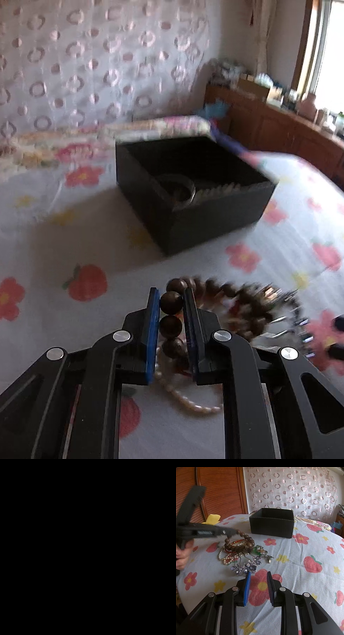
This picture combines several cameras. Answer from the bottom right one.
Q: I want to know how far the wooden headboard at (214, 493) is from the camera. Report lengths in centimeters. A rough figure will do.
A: 63 cm
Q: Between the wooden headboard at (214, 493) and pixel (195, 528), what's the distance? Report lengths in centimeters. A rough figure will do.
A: 95 cm
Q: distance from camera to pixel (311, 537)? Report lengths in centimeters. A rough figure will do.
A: 22 cm
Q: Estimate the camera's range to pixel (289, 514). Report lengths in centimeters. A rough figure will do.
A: 27 cm
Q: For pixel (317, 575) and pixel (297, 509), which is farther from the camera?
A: Pixel (297, 509)
